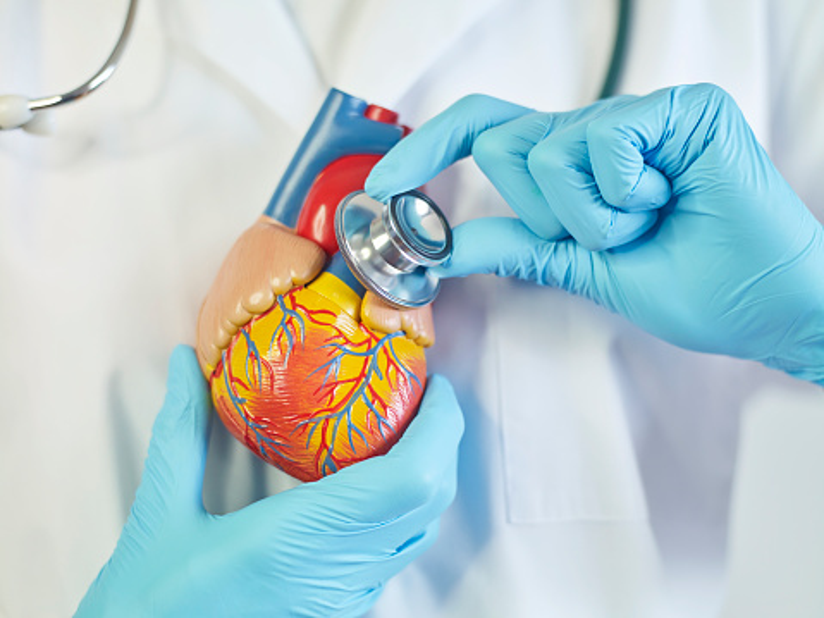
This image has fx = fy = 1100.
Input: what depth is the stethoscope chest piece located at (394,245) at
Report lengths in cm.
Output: 36.0 cm
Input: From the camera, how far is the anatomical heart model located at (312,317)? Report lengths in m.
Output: 0.375 m
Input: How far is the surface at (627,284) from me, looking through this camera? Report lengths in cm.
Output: 38.4 cm
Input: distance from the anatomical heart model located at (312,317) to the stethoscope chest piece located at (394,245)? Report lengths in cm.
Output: 4.0 cm
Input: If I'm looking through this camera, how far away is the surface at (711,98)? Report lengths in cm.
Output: 35.3 cm
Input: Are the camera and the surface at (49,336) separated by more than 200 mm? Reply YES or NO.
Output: YES
